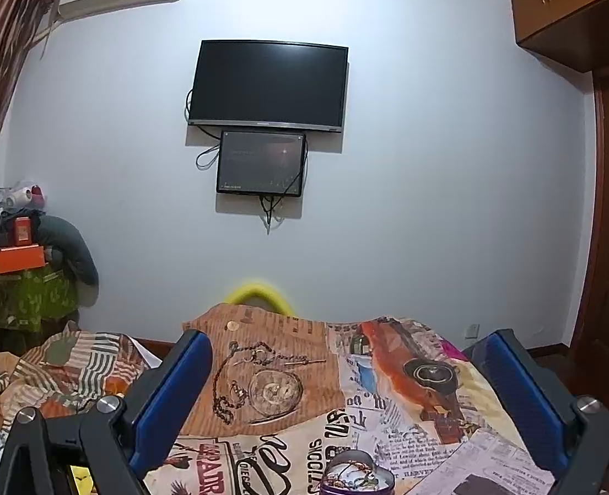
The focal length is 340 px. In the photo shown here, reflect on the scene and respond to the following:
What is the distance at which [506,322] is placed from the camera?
1.770 meters

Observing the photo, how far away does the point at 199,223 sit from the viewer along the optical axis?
157.6cm

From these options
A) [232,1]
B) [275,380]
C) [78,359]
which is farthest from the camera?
[232,1]

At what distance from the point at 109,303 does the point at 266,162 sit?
1.131 meters

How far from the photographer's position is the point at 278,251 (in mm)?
1621

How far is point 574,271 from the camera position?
1744 mm

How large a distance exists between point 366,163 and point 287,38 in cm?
75.3

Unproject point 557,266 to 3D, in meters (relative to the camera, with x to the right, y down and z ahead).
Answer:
(1.606, 0.137, 1.729)

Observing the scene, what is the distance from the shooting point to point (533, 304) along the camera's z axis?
176.2 centimetres

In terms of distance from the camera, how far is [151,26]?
4.575 ft

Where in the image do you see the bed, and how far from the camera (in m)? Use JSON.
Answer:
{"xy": [292, 444], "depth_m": 0.504}

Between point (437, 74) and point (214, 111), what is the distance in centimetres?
114.1

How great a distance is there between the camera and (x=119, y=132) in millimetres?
1478

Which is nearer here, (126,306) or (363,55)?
(363,55)

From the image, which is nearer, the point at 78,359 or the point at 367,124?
the point at 78,359

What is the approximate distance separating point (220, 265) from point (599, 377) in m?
2.344

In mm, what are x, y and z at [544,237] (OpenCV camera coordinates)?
(1447, -50, 1688)

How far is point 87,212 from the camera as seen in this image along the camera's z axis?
1.520m
